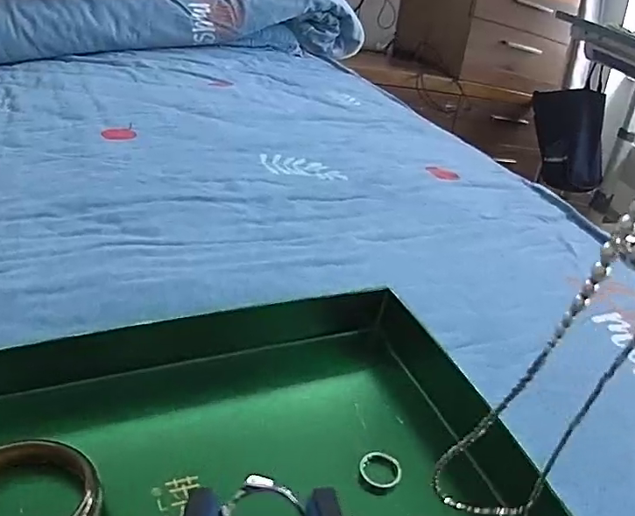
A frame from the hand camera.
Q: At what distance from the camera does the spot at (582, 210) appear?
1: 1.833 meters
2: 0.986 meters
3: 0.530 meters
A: 1
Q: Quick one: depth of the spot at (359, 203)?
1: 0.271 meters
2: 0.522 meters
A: 2
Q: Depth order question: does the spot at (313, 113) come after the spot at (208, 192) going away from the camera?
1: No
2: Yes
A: 2
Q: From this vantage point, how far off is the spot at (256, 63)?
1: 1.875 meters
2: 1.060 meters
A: 2
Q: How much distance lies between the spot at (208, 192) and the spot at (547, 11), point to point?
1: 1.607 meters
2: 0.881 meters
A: 1
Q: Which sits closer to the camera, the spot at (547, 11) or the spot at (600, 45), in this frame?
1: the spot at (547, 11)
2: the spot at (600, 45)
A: 2
